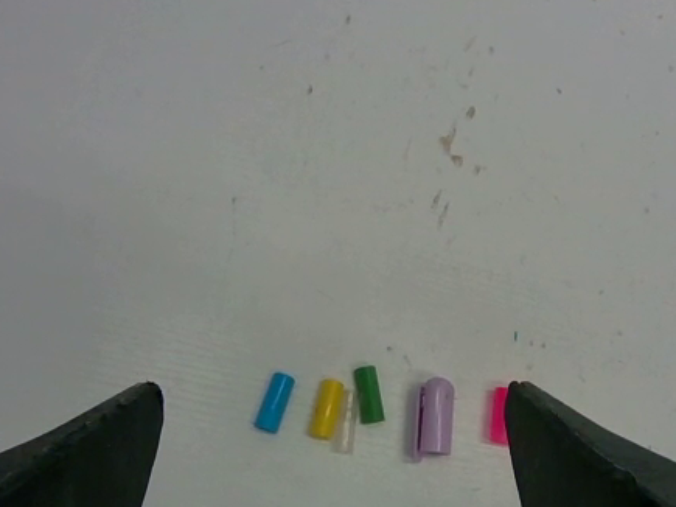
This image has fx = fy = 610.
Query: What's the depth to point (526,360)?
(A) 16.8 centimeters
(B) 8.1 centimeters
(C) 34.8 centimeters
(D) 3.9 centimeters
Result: C
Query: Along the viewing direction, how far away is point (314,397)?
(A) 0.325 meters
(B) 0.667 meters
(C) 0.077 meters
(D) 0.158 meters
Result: A
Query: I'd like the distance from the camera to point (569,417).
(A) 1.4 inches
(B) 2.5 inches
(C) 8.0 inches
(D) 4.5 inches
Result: D
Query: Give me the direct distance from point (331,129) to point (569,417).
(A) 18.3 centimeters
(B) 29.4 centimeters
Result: B
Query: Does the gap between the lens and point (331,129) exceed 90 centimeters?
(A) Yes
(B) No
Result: B
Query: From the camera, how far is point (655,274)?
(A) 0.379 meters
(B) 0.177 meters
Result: A
